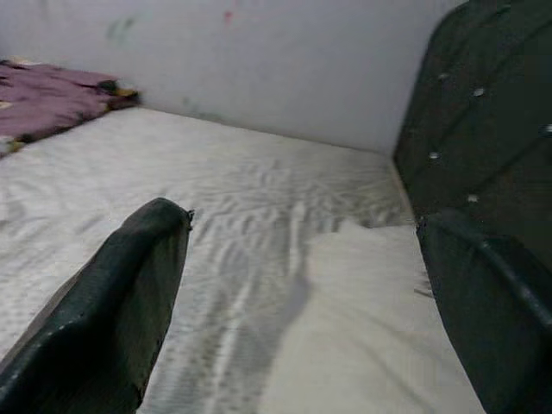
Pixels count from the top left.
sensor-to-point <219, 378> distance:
18.9 in
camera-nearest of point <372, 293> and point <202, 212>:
point <372, 293>
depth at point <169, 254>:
3.3 in
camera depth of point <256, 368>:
19.8 in
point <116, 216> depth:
30.1 in
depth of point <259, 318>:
22.8 in
